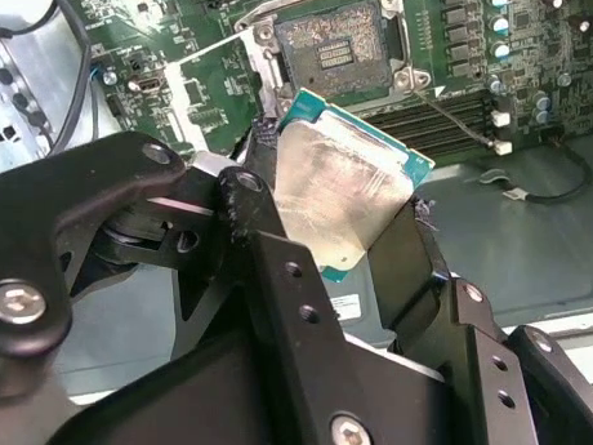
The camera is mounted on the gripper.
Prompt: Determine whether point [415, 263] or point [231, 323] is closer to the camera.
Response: Point [231, 323].

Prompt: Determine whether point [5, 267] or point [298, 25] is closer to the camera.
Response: Point [5, 267].

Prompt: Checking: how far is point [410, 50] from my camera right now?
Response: 11.5 in.

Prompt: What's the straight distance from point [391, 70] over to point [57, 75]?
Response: 8.2 in.

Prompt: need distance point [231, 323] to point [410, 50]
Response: 9.6 in.

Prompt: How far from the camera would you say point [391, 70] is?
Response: 11.7 in.

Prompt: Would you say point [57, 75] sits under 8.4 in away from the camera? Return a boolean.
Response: False

